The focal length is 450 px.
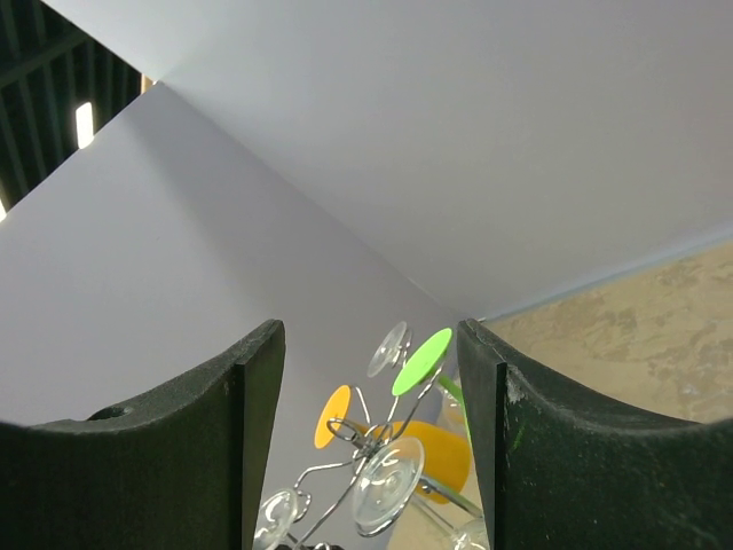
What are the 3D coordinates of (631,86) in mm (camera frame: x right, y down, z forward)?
(335, -253, 577)

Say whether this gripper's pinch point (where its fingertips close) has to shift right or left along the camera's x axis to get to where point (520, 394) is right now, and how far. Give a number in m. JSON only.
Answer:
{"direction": "right", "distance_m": 0.029}

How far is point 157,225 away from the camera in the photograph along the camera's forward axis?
89.4 centimetres

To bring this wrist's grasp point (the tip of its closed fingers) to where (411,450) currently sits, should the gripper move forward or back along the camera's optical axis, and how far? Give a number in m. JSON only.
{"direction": "forward", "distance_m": 0.174}

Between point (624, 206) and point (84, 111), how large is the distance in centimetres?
327.1

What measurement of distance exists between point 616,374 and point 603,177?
300 mm

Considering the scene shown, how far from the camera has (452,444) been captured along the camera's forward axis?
529mm

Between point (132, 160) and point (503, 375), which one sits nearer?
point (503, 375)

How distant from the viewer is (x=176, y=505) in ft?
0.226

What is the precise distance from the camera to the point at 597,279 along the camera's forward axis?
2.757 feet

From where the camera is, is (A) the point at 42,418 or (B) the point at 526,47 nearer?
(B) the point at 526,47

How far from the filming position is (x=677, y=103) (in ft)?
1.863

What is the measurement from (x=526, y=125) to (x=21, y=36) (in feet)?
8.957

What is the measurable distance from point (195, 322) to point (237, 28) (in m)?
0.544

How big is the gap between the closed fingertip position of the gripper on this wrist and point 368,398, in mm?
856

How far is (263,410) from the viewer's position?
0.394ft

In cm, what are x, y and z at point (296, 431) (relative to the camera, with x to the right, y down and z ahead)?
(-15.3, 29.5, 88.1)

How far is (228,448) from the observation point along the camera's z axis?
91 millimetres

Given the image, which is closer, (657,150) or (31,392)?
(657,150)

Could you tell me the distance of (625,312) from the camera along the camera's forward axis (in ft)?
2.364

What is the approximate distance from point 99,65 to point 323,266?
2693mm

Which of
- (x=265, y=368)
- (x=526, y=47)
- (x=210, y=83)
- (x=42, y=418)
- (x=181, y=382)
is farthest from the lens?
(x=210, y=83)

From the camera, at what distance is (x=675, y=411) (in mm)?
546

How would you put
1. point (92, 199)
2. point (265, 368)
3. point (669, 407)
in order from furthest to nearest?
point (92, 199) → point (669, 407) → point (265, 368)

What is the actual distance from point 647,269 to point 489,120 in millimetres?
360

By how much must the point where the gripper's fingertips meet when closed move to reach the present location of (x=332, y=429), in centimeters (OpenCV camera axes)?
(-4.1, 13.3, 30.3)

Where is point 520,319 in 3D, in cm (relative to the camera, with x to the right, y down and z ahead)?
(31.5, 8.2, 96.7)
